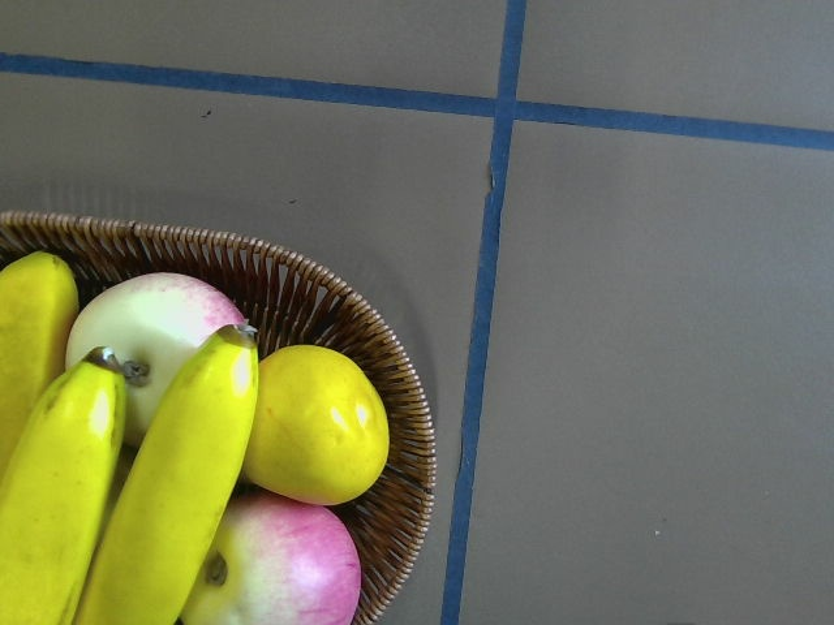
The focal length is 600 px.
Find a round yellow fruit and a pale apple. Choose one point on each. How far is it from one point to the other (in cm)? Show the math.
Round yellow fruit: at (312, 422), depth ≈ 25.5 cm
Pale apple: at (150, 326), depth ≈ 25.7 cm
Difference across the image ≈ 8.0 cm
Depth difference = 25.7 - 25.5 = 0.2 cm
Total distance = √(difference across the image² + depth difference²) = √(8.0² + 0.2²) = 8.0 cm
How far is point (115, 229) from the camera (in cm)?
28.4
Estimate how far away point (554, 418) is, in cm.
33.8
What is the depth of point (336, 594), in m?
0.266
